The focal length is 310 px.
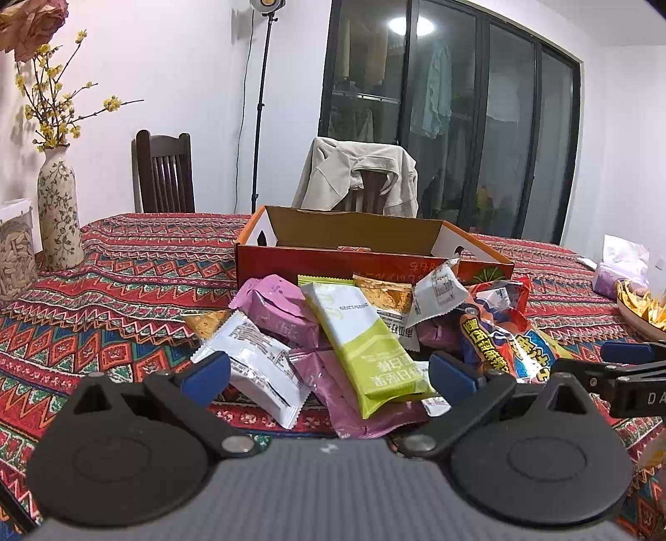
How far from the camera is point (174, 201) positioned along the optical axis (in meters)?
0.994

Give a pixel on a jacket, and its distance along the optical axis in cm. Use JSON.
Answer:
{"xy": [358, 175], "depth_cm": 135.4}

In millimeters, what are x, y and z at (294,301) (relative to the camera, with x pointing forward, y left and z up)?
(269, 31, -21)

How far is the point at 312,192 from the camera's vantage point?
1330mm

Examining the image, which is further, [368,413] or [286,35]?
[286,35]

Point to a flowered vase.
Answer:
[58,208]

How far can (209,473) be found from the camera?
48 millimetres

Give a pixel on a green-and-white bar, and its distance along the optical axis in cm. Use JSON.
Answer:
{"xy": [366, 346], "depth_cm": 21.0}

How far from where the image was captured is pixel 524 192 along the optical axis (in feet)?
7.140

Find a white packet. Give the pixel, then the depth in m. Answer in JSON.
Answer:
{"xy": [258, 366], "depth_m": 0.202}

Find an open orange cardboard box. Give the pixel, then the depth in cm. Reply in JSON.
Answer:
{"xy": [354, 254], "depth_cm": 31.0}

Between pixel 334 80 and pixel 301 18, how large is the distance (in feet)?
1.758

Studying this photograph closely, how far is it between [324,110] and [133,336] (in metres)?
1.994

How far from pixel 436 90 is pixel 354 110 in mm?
826

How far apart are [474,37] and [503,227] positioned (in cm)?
163.0

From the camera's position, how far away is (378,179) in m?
1.366

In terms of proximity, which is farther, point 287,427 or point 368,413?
point 287,427

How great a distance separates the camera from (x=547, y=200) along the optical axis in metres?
2.290

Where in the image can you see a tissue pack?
(620, 266)

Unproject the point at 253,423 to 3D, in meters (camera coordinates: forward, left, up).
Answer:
(0.187, 0.051, -0.097)

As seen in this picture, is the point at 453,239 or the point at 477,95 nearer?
the point at 453,239

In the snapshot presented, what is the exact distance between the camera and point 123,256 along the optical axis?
42.7 centimetres

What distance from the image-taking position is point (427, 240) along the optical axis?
55.0cm
